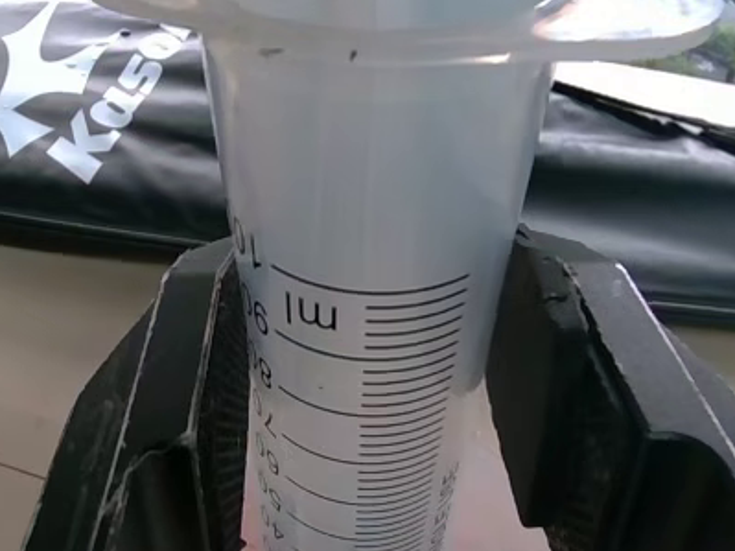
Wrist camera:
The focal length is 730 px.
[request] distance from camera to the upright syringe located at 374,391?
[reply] Approximately 3.4 inches.
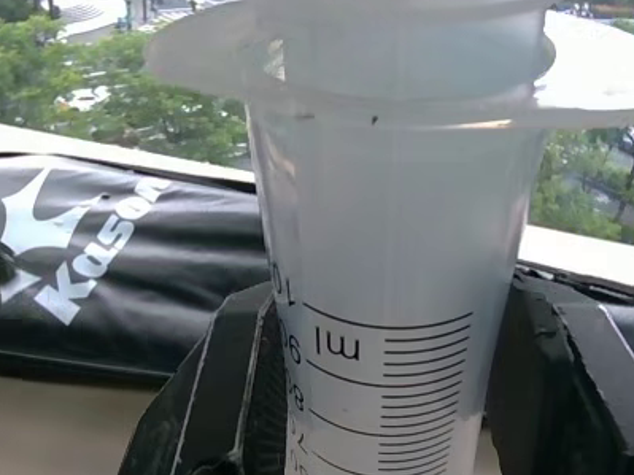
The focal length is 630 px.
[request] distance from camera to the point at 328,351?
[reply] Approximately 3.1 inches.
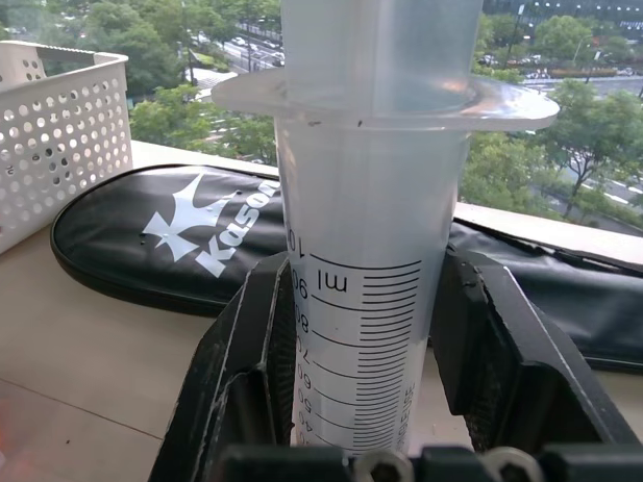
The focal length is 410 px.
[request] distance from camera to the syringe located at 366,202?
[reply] Approximately 2.8 inches.
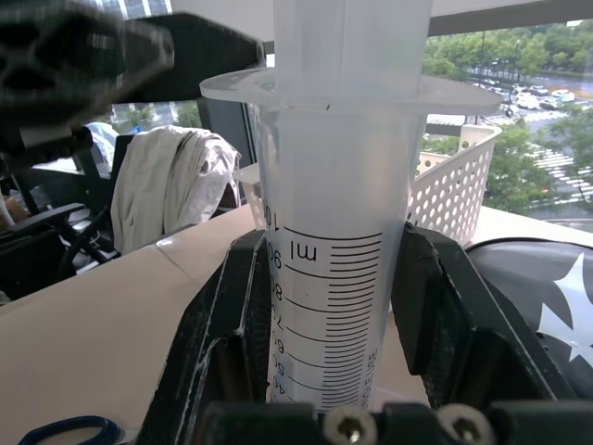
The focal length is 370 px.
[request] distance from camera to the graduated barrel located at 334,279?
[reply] Approximately 3.1 inches.
